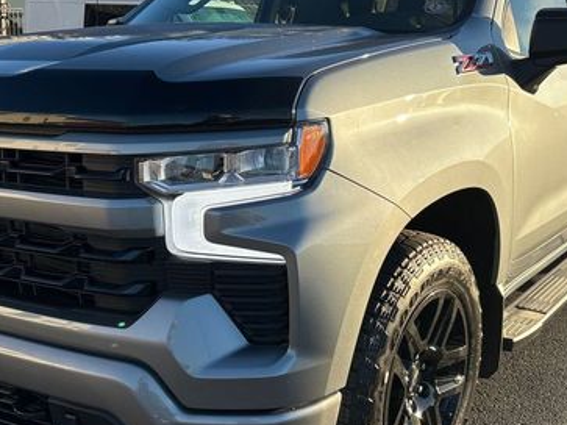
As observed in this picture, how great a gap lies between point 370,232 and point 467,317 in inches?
32.3

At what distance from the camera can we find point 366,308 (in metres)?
2.20

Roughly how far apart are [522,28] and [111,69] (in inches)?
74.8

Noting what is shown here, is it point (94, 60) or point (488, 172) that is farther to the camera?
point (488, 172)

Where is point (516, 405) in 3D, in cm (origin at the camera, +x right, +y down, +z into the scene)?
(98, 81, 350)

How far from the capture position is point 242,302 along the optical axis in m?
1.93

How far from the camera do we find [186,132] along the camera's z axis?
6.32ft

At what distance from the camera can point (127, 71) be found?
2047 mm

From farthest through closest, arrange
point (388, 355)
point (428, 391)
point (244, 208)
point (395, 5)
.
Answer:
point (395, 5) → point (428, 391) → point (388, 355) → point (244, 208)

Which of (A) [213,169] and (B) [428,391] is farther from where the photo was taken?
(B) [428,391]

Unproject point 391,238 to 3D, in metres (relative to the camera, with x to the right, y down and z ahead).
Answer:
(0.28, 0.07, 2.19)

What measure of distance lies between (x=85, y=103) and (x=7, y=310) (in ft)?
1.90

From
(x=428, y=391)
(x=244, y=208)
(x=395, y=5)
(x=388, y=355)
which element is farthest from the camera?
(x=395, y=5)

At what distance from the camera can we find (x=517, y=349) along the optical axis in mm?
4182

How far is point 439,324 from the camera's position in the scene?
2.66 metres

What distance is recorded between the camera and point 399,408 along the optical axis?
2514mm

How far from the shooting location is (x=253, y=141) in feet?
6.32

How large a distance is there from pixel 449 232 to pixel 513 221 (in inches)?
10.5

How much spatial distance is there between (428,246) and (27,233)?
1143 mm

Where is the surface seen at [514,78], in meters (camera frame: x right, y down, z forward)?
(0.83, -0.48, 2.99)

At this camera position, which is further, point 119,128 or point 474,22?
point 474,22

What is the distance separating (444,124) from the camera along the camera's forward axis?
8.22ft

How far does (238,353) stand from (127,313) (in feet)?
0.96
